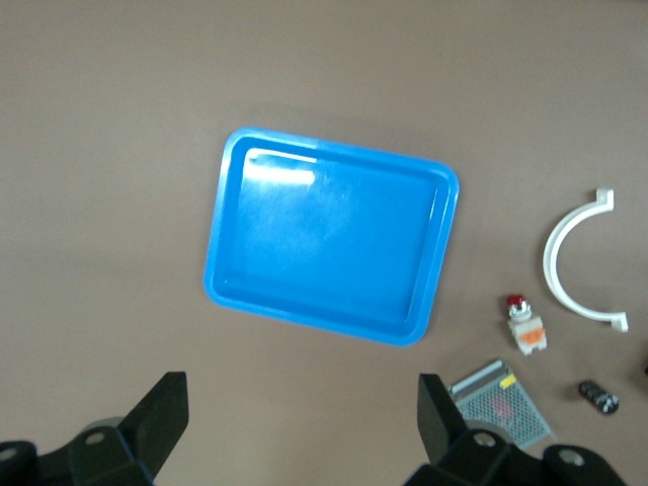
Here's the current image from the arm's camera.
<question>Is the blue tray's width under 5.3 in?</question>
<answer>No.</answer>
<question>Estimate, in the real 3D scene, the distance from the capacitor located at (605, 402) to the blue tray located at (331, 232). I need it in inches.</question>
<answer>17.4</answer>
